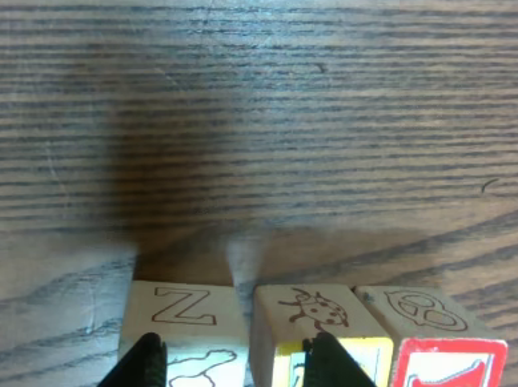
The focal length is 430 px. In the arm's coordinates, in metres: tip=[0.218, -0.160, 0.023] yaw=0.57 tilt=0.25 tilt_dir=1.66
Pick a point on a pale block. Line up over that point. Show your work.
Pale block: pixel (189, 311)
Where the gripper would land: (223, 341)
Error right in the picture: about -0.008 m
Error up in the picture: about 0.001 m
Picture right, in the arm's axes = (cos(yaw), sin(yaw)) = (cos(0.57), sin(0.57)) = (0.842, 0.540)
Picture up, in the arm's axes = (-sin(yaw), cos(yaw)) = (-0.540, 0.842)
Move = error right * picture right + error up * picture up = -0.008 * (0.842, 0.540) + 0.001 * (-0.540, 0.842) = (-0.007, -0.003) m
Target = tip + move = (0.218, -0.160) + (-0.007, -0.003) = (0.211, -0.163) m
Distance to move = sqrt((-0.007)^2 + (-0.003)^2) = 0.008 m
Lined up before moving (within 0.02 m)? 0.008 < 0.02, so yes
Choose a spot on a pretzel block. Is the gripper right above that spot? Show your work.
Pretzel block: pixel (452, 351)
Where the gripper would land: (223, 341)
Error right in the picture: about 0.058 m
Error up in the picture: about -0.006 m
Picture right, in the arm's axes = (cos(yaw), sin(yaw)) = (cos(0.57), sin(0.57)) = (0.842, 0.540)
Picture up, in the arm's axes = (-sin(yaw), cos(yaw)) = (-0.540, 0.842)
Move = error right * picture right + error up * picture up = 0.058 * (0.842, 0.540) + (-0.006) * (-0.540, 0.842) = (0.052, 0.026) m
Target = tip + move = (0.218, -0.160) + (0.052, 0.026) = (0.270, -0.134) m
Distance to move = sqrt(0.052^2 + 0.026^2) = 0.058 m
Lined up (within 0.02 m)? 0.058 >= 0.02, so no
